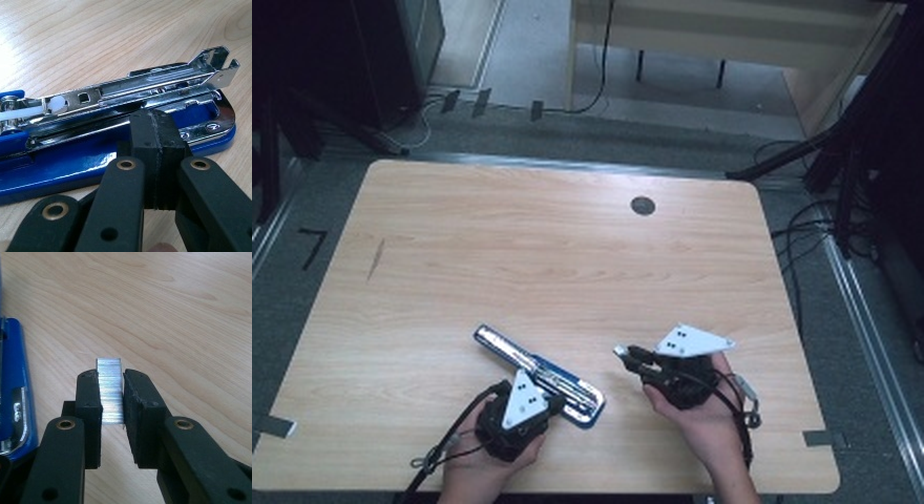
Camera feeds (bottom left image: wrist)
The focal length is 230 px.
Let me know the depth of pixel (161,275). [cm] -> Approx. 26.6 centimetres.
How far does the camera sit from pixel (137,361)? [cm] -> Approx. 19.5 centimetres.
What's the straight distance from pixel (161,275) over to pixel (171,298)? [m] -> Approx. 0.042 metres.
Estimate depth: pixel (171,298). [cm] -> Approx. 24.4 centimetres.
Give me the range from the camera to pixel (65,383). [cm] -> Approx. 17.7 centimetres.
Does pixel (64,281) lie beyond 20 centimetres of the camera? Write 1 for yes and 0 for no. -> 1
